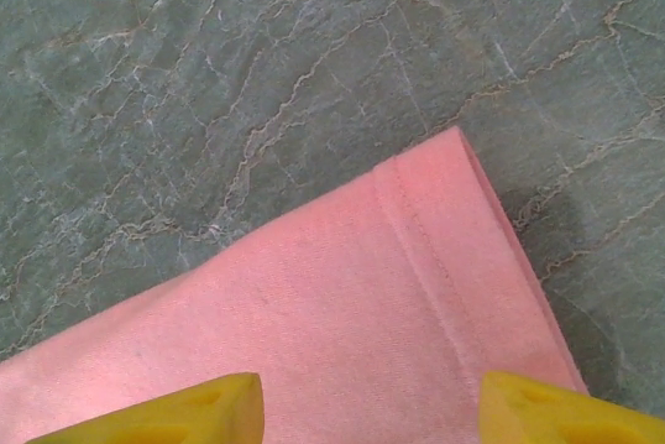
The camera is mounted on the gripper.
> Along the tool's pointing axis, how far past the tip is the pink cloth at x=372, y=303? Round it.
3 cm
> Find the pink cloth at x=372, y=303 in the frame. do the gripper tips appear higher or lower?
lower
